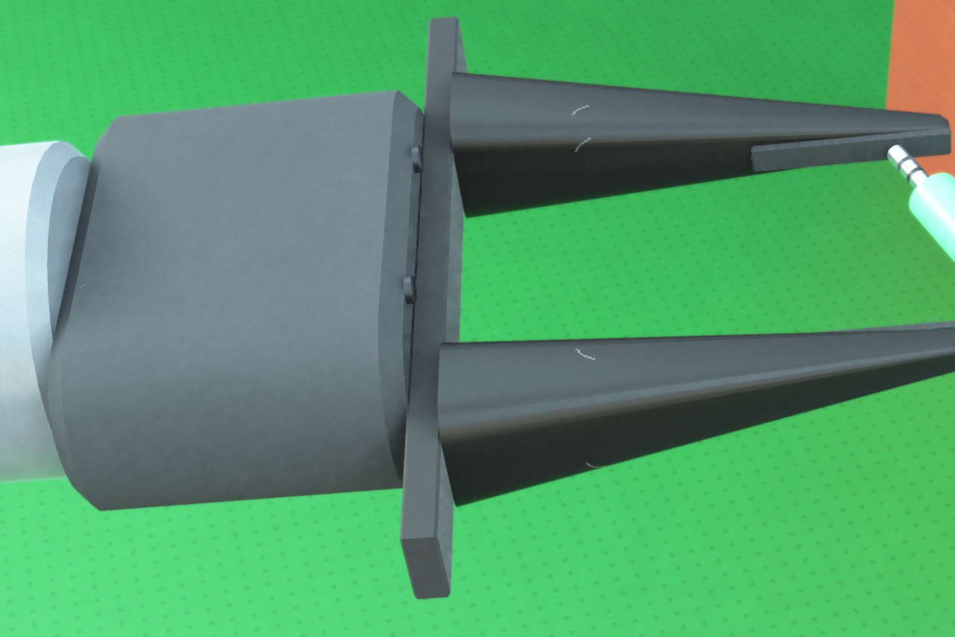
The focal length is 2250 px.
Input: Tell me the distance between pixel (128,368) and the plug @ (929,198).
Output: ~14.3 centimeters
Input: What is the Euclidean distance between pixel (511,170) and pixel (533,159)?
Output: ~0.5 centimeters
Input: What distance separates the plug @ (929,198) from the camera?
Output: ~39.7 centimeters
